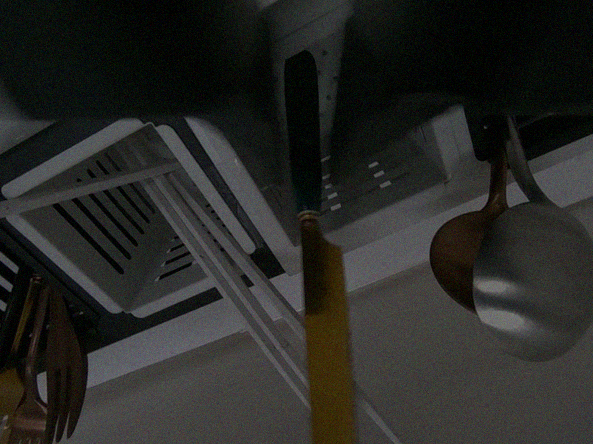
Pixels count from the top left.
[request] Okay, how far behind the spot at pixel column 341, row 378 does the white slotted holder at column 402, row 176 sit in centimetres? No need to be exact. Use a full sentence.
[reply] Along the optical axis, the white slotted holder at column 402, row 176 is offset behind the spot at pixel column 341, row 378 by 5 centimetres.
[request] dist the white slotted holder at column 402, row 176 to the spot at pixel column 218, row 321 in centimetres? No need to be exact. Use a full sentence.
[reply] The direct distance between the white slotted holder at column 402, row 176 and the spot at pixel column 218, row 321 works out to 27 centimetres.
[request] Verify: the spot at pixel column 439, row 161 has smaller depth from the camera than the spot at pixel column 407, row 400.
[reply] yes
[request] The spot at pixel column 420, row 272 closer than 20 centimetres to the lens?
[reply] no
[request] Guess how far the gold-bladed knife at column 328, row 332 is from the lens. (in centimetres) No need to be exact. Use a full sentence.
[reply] From the viewpoint of this photo, the gold-bladed knife at column 328, row 332 is 12 centimetres away.
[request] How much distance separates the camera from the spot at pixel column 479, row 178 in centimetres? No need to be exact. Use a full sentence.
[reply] The spot at pixel column 479, row 178 appears at a camera distance of 15 centimetres.
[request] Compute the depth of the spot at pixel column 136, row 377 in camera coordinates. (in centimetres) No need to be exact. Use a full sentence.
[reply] The depth of the spot at pixel column 136, row 377 is 41 centimetres.
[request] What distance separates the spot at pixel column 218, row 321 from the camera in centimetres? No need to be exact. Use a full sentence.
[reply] The estimated depth of the spot at pixel column 218, row 321 from the camera is 37 centimetres.
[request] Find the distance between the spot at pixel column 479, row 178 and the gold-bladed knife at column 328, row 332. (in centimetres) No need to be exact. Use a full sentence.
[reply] The segment joining the spot at pixel column 479, row 178 and the gold-bladed knife at column 328, row 332 has a length of 9 centimetres.
